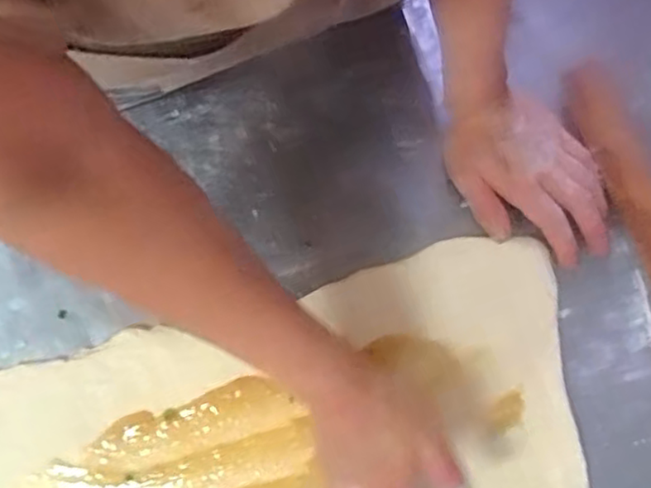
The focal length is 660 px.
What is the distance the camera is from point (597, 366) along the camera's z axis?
1.537ft

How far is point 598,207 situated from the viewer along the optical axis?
47.7 centimetres

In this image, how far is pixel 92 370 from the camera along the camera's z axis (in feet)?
1.675

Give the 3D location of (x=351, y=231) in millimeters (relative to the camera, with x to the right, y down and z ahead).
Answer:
(24, -9, 525)

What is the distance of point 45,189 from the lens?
1.038 ft

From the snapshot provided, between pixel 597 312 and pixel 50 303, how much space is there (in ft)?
1.350

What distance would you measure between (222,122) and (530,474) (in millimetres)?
358

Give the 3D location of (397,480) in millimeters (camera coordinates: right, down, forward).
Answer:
(47, 151, 409)

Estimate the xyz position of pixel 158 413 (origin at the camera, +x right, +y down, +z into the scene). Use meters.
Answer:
(-0.118, 0.124, 0.493)

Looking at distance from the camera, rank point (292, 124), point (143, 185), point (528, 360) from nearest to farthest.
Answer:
point (143, 185), point (528, 360), point (292, 124)

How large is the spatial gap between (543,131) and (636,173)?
76mm

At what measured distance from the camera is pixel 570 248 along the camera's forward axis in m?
0.475

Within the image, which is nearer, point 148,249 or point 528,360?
point 148,249

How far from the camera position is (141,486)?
48.4 centimetres

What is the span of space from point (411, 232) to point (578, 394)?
0.177 meters

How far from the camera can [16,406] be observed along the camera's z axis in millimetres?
515

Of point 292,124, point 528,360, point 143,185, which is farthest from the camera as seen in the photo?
point 292,124

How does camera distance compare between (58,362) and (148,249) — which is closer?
(148,249)

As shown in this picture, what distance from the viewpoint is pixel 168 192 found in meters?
0.355

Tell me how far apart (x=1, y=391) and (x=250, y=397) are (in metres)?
0.188

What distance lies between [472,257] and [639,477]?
20.2cm

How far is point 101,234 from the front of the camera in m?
0.334

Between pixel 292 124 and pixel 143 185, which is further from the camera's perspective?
pixel 292 124
